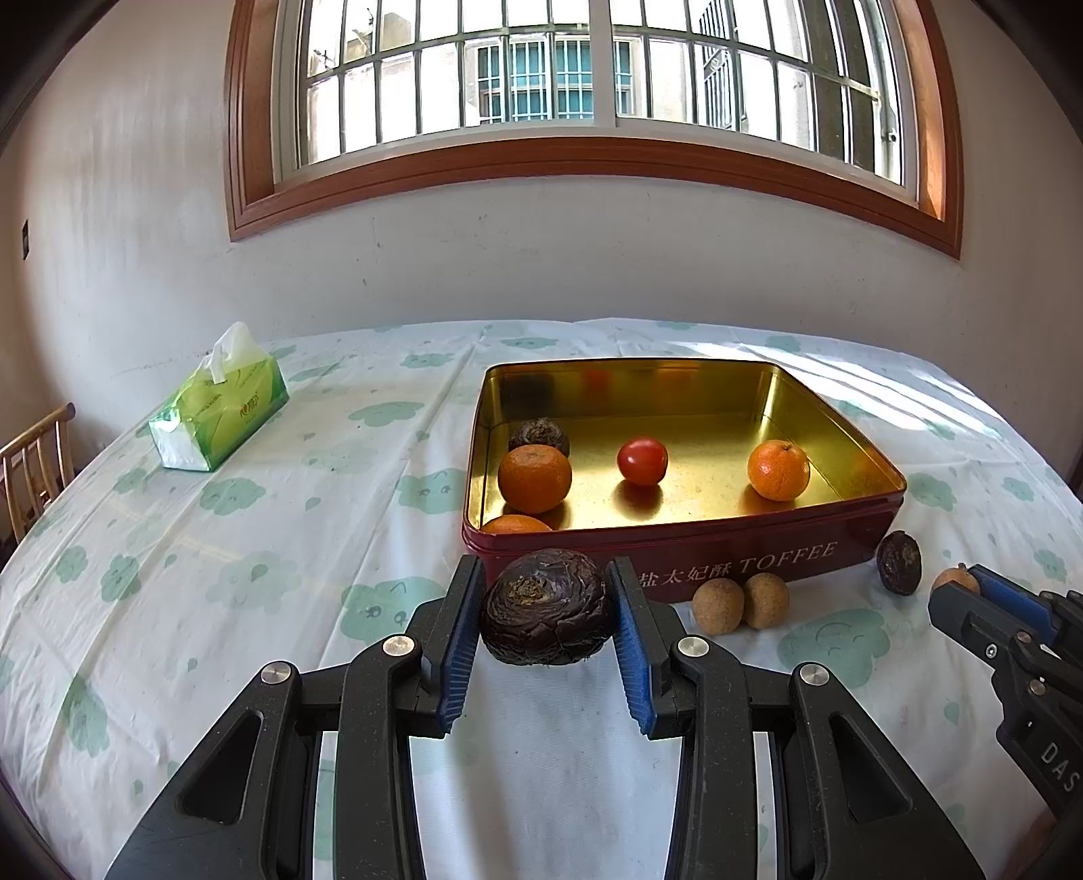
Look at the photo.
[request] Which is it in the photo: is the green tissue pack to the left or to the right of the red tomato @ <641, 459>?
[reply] left
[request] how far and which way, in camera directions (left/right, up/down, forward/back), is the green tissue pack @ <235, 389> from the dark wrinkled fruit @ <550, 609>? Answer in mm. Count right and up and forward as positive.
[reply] [-286, +101, +203]
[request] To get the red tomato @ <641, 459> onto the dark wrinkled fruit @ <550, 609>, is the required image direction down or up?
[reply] down
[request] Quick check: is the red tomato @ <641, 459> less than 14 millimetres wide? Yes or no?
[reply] no
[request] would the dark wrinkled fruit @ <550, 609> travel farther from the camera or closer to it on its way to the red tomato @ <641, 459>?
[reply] farther
